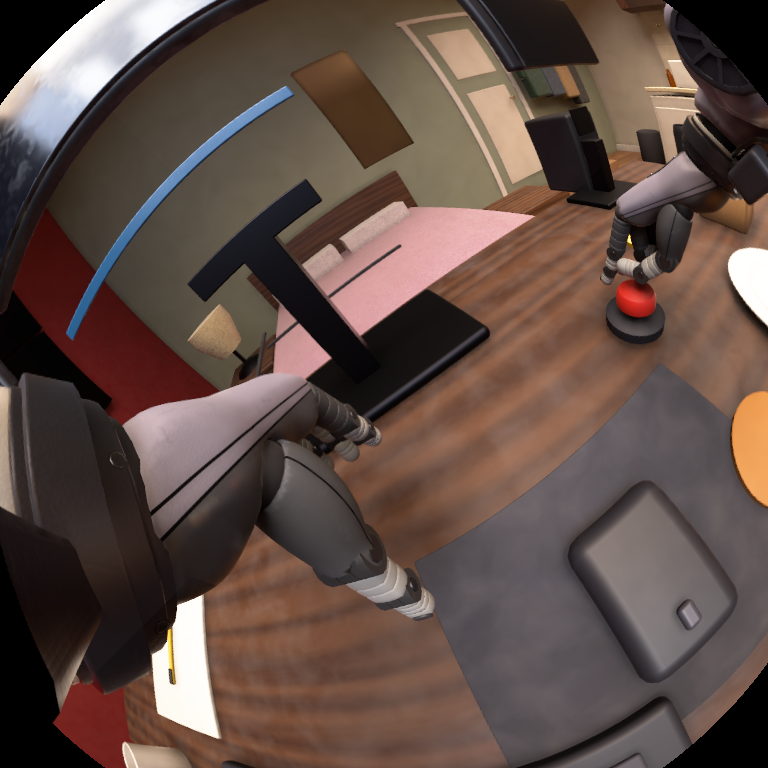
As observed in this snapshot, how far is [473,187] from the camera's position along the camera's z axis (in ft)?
7.005

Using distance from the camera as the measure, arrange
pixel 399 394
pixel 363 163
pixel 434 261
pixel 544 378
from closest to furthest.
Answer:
pixel 544 378
pixel 399 394
pixel 434 261
pixel 363 163

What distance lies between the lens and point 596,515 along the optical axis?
14.6 centimetres

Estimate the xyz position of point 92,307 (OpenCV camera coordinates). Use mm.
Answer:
(-2255, -592, 1327)

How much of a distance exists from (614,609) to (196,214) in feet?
8.678

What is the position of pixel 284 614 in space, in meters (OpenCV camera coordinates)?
(-0.104, 0.241, 0.218)

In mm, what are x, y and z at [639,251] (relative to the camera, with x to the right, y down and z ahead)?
(235, -122, 168)

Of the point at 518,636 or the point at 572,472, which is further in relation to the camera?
the point at 572,472

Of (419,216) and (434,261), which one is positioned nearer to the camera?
(434,261)

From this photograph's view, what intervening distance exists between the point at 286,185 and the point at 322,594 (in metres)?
2.410

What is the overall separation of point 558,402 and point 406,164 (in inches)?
98.05

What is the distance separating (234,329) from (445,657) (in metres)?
1.532

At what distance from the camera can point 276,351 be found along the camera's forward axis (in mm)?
1414

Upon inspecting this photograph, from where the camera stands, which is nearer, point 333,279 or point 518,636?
point 518,636

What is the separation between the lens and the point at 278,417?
8.5 cm

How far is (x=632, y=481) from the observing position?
142 mm

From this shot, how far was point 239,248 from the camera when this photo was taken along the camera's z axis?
0.769 feet

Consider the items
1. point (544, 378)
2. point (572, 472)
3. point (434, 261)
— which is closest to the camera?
point (572, 472)

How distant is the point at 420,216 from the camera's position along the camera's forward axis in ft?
5.466

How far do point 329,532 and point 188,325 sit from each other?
268.9 centimetres

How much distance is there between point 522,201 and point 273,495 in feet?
6.300

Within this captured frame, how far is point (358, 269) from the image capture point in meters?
1.542

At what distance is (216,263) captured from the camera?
0.234 meters
